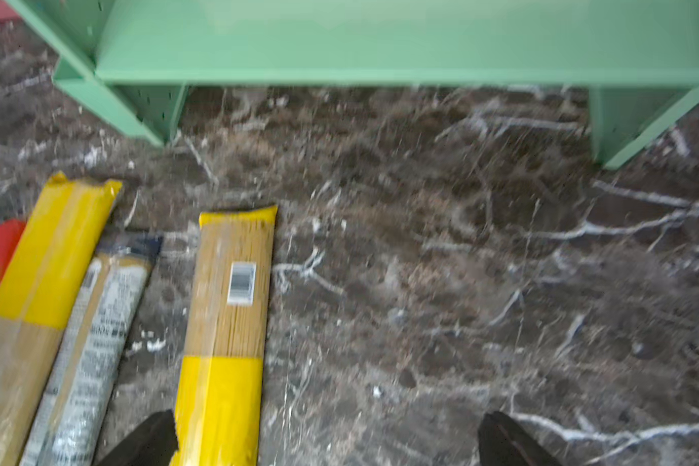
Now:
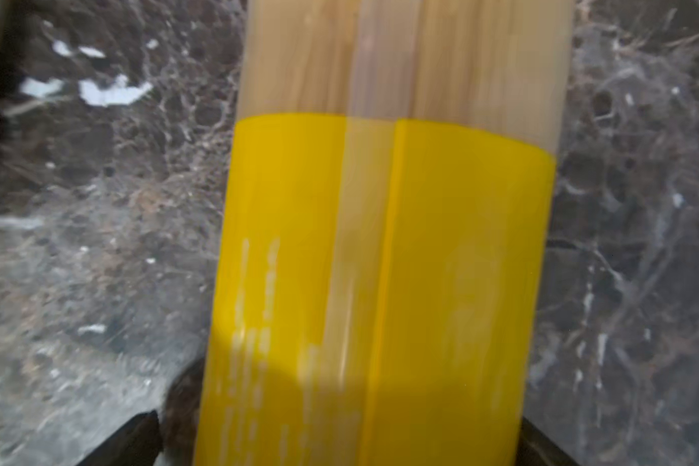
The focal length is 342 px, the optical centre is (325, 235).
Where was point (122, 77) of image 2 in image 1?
[158, 340]
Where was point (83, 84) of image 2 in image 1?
[147, 343]
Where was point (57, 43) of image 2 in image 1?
[142, 332]
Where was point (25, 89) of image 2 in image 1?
[132, 346]
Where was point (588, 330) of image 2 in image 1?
[286, 407]
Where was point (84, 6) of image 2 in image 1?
[149, 321]
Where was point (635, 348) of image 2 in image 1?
[300, 412]
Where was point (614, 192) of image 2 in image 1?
[292, 361]
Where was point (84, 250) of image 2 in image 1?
[144, 394]
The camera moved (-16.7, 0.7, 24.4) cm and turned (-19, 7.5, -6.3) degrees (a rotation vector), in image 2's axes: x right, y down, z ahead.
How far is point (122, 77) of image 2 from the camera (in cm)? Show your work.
Match in image 1: (158, 340)
Lens distortion: small, but non-square pixels can throw off triangulation
Depth by eye ≈ 10.2 cm
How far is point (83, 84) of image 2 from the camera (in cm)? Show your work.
Match in image 1: (147, 343)
Lens distortion: small, but non-square pixels can throw off triangulation
Depth by eye ≈ 10.2 cm
